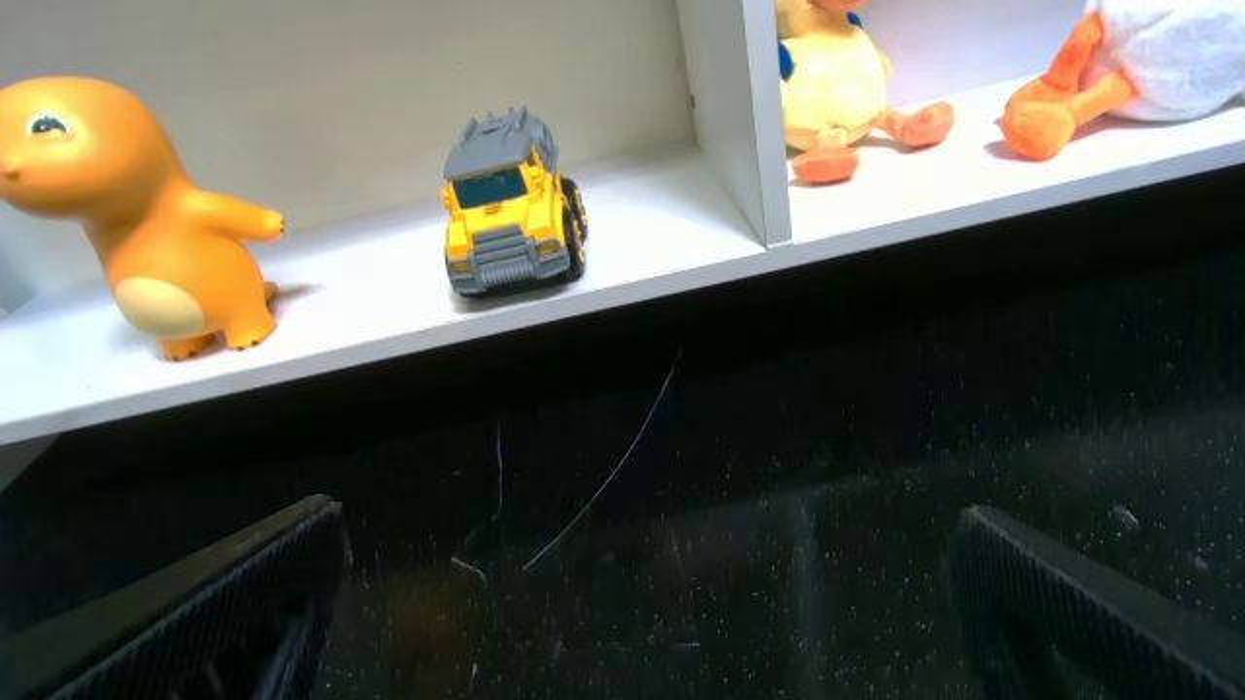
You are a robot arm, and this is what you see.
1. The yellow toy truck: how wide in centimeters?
6.6
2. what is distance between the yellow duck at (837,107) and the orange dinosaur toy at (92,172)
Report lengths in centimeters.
35.3
